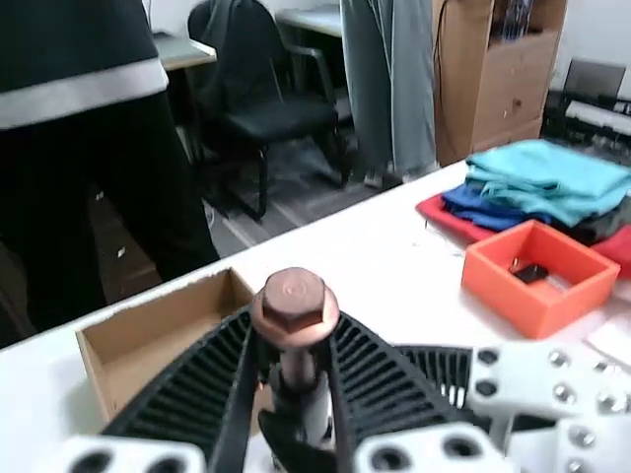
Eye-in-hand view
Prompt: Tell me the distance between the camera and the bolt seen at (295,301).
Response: 0.11 meters.

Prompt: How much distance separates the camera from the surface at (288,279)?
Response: 0.12 meters.

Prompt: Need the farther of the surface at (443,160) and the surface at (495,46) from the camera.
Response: The surface at (443,160).

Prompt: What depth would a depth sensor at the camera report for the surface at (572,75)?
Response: 2.35 meters.

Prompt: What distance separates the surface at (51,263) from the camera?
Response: 0.88 meters.

